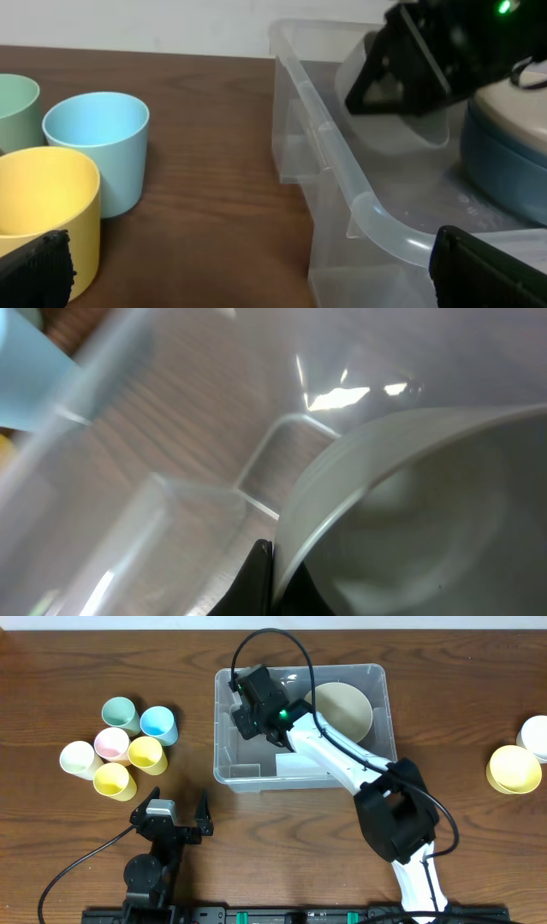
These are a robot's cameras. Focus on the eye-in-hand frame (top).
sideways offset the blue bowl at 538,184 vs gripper right 23.7 cm
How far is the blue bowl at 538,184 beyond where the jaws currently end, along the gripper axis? 17.5 cm
